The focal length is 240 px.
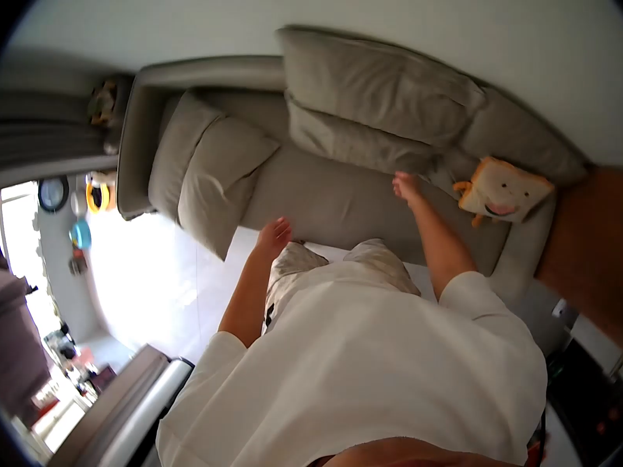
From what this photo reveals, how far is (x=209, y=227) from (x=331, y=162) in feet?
1.956

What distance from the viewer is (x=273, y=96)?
32.81 inches

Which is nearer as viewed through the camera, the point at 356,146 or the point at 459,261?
the point at 459,261

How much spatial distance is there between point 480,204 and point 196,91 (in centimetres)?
133.9

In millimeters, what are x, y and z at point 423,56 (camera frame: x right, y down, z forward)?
(291, -471, 457)

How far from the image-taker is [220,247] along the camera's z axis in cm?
104.8

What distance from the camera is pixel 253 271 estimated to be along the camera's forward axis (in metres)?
0.527

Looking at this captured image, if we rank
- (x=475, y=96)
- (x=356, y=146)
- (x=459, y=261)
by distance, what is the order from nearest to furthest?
(x=459, y=261) < (x=475, y=96) < (x=356, y=146)

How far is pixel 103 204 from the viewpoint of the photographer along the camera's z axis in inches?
61.83

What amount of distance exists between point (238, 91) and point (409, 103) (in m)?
0.683

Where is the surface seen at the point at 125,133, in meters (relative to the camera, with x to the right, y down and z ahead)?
(-0.919, -0.475, 0.832)

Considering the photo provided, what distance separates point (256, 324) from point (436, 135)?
752 mm

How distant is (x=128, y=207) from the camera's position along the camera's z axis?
0.961 metres

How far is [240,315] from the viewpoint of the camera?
492 mm

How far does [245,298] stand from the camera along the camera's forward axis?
1.654 feet

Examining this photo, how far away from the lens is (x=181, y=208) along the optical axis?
1.003 meters

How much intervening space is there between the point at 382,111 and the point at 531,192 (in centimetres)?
67.0

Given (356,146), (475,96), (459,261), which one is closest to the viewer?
(459,261)

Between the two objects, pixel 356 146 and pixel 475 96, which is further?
pixel 356 146

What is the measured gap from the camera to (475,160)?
72.6 cm

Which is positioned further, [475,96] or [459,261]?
[475,96]

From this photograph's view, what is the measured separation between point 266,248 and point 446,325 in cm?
43.0

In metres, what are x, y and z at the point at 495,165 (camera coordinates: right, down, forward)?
(0.652, -0.242, 0.644)
